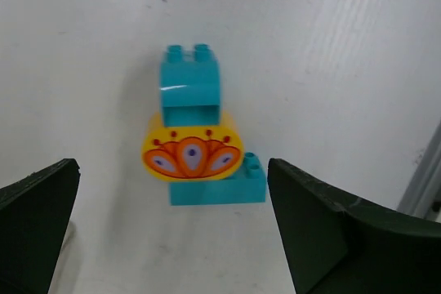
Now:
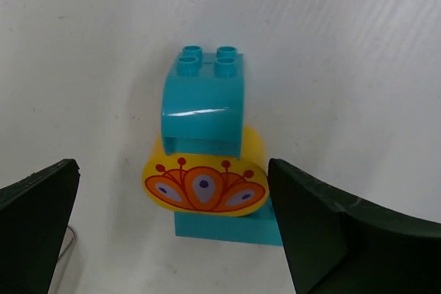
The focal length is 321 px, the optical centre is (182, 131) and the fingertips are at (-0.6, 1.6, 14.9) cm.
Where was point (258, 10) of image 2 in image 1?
[220, 18]
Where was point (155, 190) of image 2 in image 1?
[152, 163]
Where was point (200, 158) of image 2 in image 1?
[188, 129]
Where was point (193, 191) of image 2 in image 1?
[183, 160]
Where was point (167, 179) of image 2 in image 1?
[162, 151]
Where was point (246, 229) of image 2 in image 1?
[228, 190]
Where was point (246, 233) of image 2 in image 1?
[228, 194]
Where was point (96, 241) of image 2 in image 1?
[94, 232]
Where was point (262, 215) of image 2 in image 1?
[239, 175]
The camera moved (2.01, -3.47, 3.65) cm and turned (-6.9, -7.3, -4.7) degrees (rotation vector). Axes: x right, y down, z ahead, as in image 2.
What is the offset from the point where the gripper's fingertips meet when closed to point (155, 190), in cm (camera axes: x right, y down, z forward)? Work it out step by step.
Same point in image 1: (152, 163)
Lens distortion: small
With the camera's turn undone = (152, 163) rotated by (6.9, 7.3, 4.7) degrees = (192, 123)
Disparity in y = 123 - 190 = -67 px
Pixels from centre = 123 - 131 = -8 px
Depth = (focal length * move down - pixels from centre * move ahead) / disparity = (321 * (-3.47) - (-8) * 3.65) / (-67) = (-1113.87 - (-29.2)) / (-67) = -1084.67 / (-67) = 16.2 cm
Right of the camera = (x - centre x) * depth / focal length = (155 - 182) * 16.2 / 321 = -1.4 cm
Down from the camera = (y - centre y) * depth / focal length = (190 - 131) * 16.2 / 321 = 3.0 cm
Offset = (right, down, depth) - fingertips = (-1.4, 3.0, 16.2) - (-0.6, 1.6, 14.9) = (-0.8, 1.4, 1.3) cm
Between the fingers? maybe
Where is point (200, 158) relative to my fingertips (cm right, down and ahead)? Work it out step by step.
Same point in image 1: (188, 129)
Lens distortion: small
With the camera's turn undone = (188, 129) rotated by (6.9, 7.3, 4.7) degrees = (231, 92)
Disparity in y = 92 - 158 = -66 px
Pixels from centre = 92 - 131 = -39 px
Depth = (focal length * move down - pixels from centre * move ahead) / disparity = (321 * (-3.47) - (-39) * 3.65) / (-66) = (-1113.87 - (-142.35)) / (-66) = -971.52 / (-66) = 14.7 cm
Right of the camera = (x - centre x) * depth / focal length = (200 - 182) * 14.7 / 321 = 0.8 cm
Down from the camera = (y - centre y) * depth / focal length = (158 - 131) * 14.7 / 321 = 1.2 cm
Offset = (right, down, depth) - fingertips = (0.8, 1.2, 14.7) - (-0.6, 1.6, 14.9) = (1.4, -0.4, -0.2) cm
Between the fingers? yes
